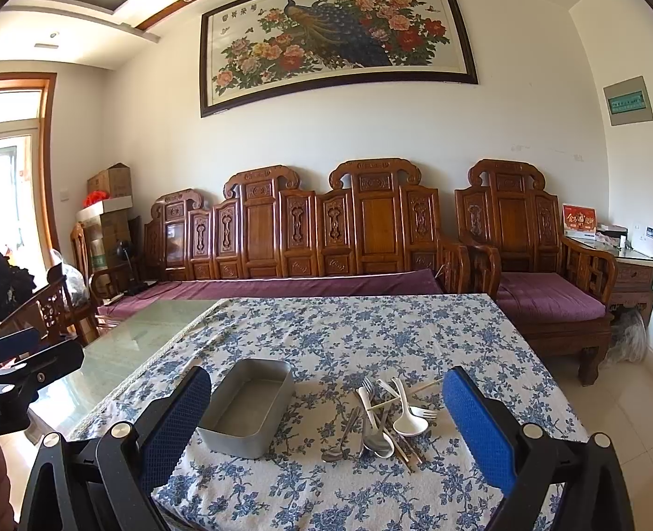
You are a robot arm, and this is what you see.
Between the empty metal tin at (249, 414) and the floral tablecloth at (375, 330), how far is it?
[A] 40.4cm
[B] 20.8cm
A
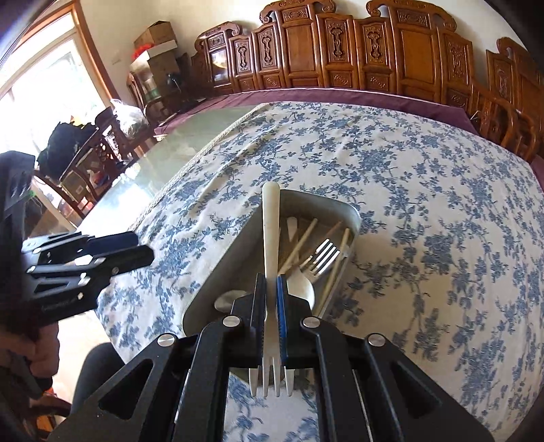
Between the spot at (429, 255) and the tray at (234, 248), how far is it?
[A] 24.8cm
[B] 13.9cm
A
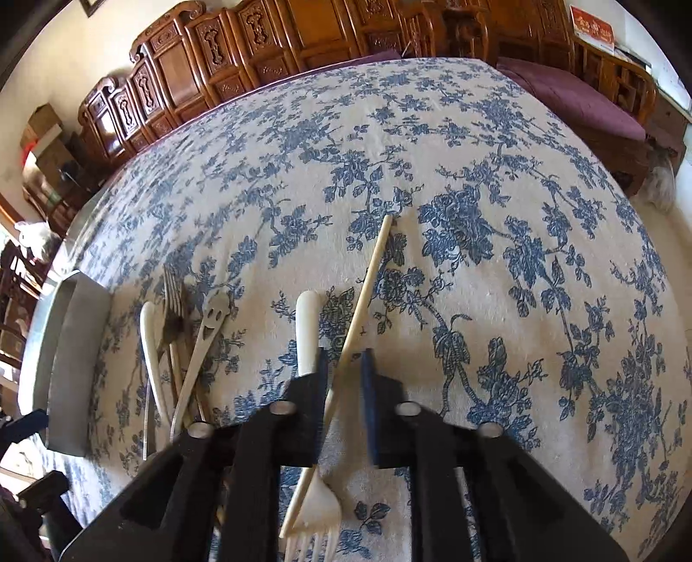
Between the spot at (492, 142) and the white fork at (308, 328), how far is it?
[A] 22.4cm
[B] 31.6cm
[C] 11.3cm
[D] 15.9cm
A
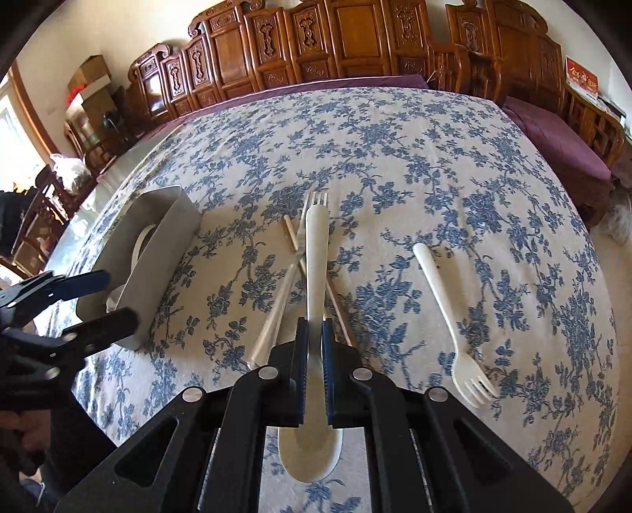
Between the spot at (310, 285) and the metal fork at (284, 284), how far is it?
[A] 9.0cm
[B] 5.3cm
A
